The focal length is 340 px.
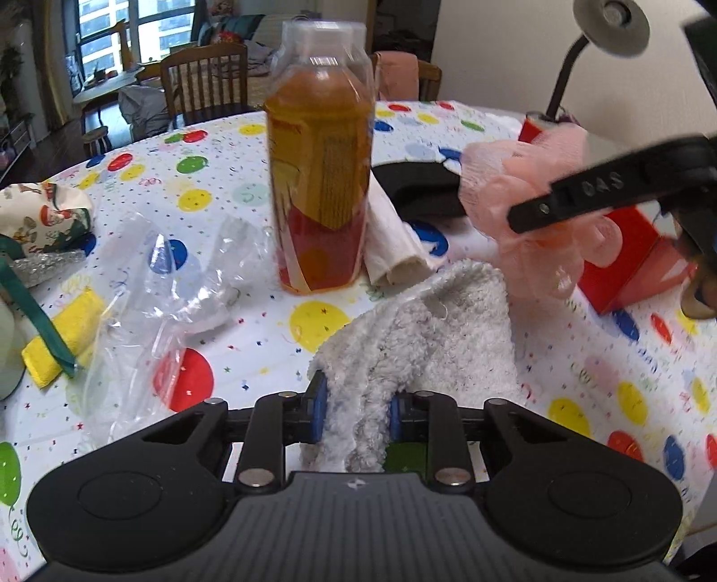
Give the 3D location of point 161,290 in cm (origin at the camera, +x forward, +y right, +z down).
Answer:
(24.5, -15.9, -0.7)

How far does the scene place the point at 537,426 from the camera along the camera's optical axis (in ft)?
0.253

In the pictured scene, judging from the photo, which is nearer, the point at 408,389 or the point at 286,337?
the point at 408,389

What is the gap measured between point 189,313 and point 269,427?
5.94 inches

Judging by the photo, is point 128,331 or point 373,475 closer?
point 373,475

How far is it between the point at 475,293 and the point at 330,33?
0.153m

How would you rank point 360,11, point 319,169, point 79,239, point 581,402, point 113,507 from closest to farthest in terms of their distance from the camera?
point 113,507 < point 319,169 < point 581,402 < point 79,239 < point 360,11

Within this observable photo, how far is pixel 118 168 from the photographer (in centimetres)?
37.9

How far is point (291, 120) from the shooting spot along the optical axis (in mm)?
158

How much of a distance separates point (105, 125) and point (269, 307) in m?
3.582

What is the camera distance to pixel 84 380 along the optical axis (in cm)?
18.2

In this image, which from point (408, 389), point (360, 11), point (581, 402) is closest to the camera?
point (408, 389)

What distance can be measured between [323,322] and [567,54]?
763 mm

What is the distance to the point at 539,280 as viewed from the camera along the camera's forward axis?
200 millimetres

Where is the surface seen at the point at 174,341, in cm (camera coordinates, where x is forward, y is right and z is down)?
(20.8, -12.5, 3.0)

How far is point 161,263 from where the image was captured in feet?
0.868

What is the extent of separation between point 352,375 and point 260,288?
6.18 inches

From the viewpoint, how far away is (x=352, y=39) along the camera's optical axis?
0.455ft

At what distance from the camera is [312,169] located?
7.00 inches

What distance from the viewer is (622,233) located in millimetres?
225

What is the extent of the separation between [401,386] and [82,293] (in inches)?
10.41

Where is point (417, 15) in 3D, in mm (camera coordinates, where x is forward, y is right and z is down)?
(2714, 711, -3181)

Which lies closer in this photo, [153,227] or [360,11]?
[153,227]
